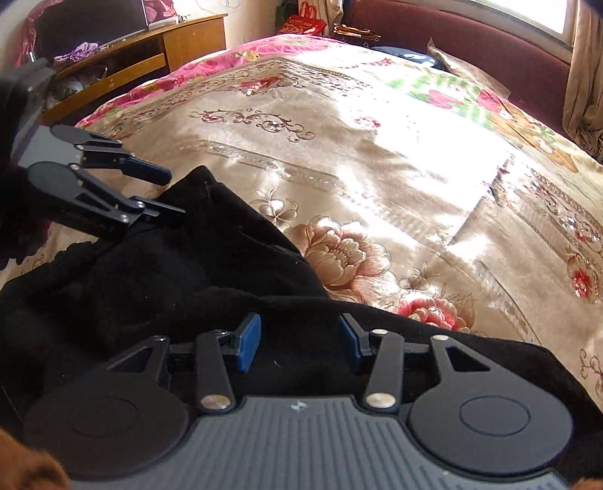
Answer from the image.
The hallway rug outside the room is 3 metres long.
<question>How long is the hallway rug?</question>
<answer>3 metres</answer>
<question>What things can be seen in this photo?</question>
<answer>Gripper jaws, a black cloth, a floral cover, a wooden cabinet, a dark screen, a red bag and a curtain.</answer>
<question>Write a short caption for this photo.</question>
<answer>Robot grippers handling black fabric indoors</answer>
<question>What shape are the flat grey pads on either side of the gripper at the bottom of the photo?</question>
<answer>Rounded, roughly oval</answer>
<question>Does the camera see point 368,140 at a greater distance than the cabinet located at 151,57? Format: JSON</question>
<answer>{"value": false}</answer>
